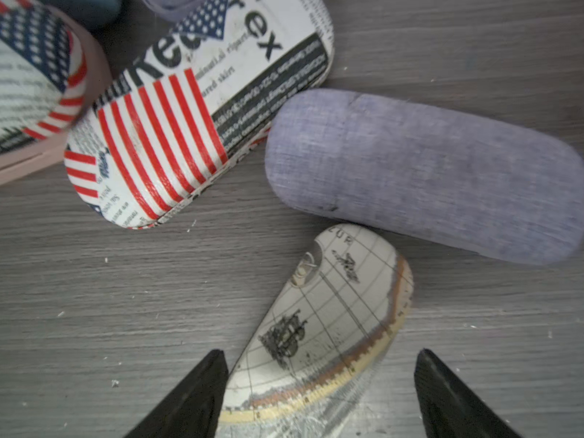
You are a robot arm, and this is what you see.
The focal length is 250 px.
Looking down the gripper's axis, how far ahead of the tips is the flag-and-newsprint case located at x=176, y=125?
It's 0.068 meters.
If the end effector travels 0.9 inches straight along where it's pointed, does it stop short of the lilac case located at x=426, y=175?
Yes
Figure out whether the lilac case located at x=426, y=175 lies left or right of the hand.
From what I can see, right.
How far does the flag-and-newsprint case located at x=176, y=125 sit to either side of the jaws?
0.076 meters to the left to line up with the flag-and-newsprint case located at x=176, y=125.
